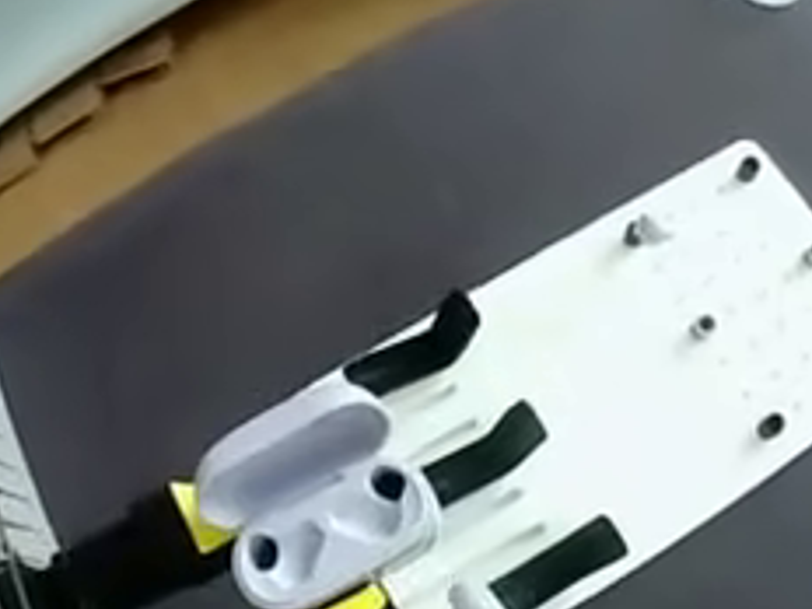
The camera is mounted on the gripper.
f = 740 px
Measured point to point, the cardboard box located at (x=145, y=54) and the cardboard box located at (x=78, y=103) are 6.9 inches apart.
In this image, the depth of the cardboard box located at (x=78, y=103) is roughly 51.1 inches.
